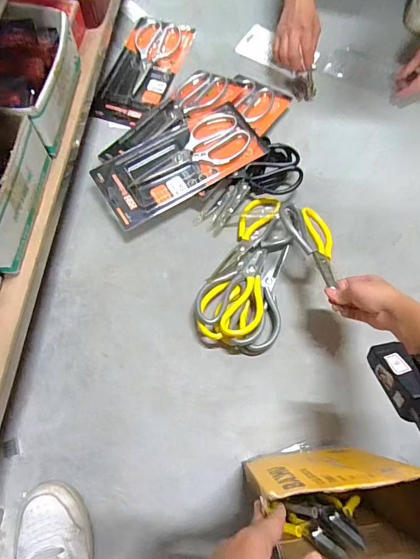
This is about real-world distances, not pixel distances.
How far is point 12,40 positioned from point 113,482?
1.994 feet

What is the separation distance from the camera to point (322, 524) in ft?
1.276

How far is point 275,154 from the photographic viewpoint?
0.674 m

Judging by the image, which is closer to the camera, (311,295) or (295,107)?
(311,295)

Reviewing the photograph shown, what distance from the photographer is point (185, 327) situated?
1.922ft

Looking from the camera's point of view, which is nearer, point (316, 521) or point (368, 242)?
point (316, 521)

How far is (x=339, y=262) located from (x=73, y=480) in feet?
1.726

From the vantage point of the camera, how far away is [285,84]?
2.399 feet

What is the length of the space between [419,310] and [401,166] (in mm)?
415

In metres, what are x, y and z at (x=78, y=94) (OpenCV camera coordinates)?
(-0.210, -0.296, 0.597)

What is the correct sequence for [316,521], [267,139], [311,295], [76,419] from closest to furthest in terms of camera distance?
[316,521], [76,419], [311,295], [267,139]

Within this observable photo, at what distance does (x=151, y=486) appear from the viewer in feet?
1.676

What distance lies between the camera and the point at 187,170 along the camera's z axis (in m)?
0.631

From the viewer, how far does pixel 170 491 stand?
0.509 metres

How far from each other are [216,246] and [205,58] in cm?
41.3

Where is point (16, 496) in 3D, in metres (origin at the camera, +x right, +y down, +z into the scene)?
(-0.262, 0.295, 0.507)

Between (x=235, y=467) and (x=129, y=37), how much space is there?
0.825 metres

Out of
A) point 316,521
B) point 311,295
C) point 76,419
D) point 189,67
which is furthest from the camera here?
point 189,67

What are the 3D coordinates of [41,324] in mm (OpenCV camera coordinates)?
(-260, 70, 580)

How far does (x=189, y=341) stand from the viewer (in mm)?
578

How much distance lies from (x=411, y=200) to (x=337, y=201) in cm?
13.6

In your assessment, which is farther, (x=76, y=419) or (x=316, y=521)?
(x=76, y=419)

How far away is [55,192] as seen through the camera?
0.559m
